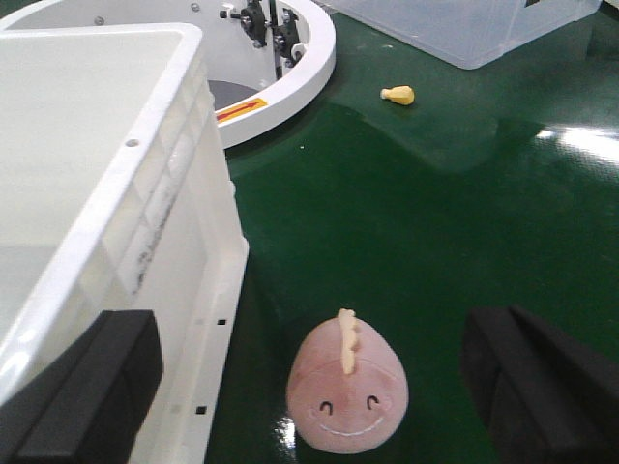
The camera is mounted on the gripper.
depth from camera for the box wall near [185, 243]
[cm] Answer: Roughly 34.5 centimeters
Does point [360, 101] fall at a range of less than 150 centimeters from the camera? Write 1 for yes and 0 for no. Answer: 1
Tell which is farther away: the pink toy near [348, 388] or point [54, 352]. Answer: The pink toy near [348, 388]
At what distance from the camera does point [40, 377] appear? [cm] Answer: Roughly 8.9 centimeters
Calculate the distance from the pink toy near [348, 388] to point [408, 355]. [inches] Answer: Roughly 3.8 inches
